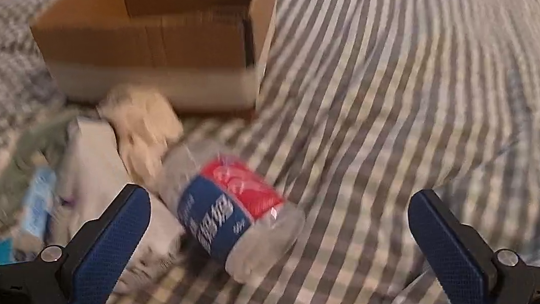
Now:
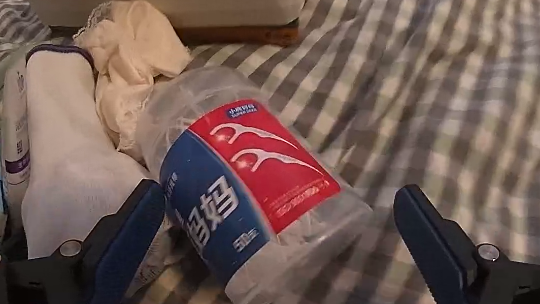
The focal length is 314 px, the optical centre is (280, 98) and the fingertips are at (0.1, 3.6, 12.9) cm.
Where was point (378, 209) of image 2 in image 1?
[308, 221]
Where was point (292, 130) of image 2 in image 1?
[253, 172]
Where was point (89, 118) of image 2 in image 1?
[119, 167]
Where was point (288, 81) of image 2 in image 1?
[250, 144]
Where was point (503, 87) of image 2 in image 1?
[395, 139]
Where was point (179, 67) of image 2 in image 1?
[178, 136]
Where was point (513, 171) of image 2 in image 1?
[405, 193]
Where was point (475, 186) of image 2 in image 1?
[373, 204]
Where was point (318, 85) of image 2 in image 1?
[269, 146]
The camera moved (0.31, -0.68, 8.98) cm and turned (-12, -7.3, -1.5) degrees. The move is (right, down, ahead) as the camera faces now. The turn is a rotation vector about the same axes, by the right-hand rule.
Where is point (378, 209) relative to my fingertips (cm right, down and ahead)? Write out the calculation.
Same point in image 1: (308, 221)
Lens distortion: large, but it mostly cancels out here
With the camera's turn undone = (308, 221) rotated by (12, 7.3, 1.5) degrees = (344, 153)
Disparity in y = 153 − 209 = -56 px
Pixels from centre = 153 − 98 = 55 px
Depth = (focal length × move down − pixels from centre × move ahead) ÷ disparity = (314 × (-0.68) − 55 × 8.98) ÷ (-56) = (-213.52 − 493.9) ÷ (-56) = -707.42 ÷ (-56) = 12.6 cm
Right of the camera ≈ 4.3 cm
Down from the camera ≈ 4.8 cm
From the fingertips = (right, down, depth) − fingertips = (4.3, 4.8, 12.6) − (0.1, 3.6, 12.9) = (4.2, 1.2, -0.3) cm
If I closed now, would that point be between the fingertips? maybe
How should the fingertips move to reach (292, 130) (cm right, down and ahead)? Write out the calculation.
Same point in image 1: (253, 172)
Lens distortion: too large to triangulate
Depth by eye ≈ 11.6 cm
Right of the camera = (x − centre x) × depth ÷ focal length = (292 − 280) × 11.6 ÷ 314 = 0.4 cm
Down from the camera = (y − centre y) × depth ÷ focal length = (130 − 98) × 11.6 ÷ 314 = 1.2 cm
From the fingertips = (right, down, depth) − fingertips = (0.4, 1.2, 11.6) − (0.1, 3.6, 12.9) = (0.3, -2.4, -1.3) cm
If I closed now, would that point be between the fingertips? no
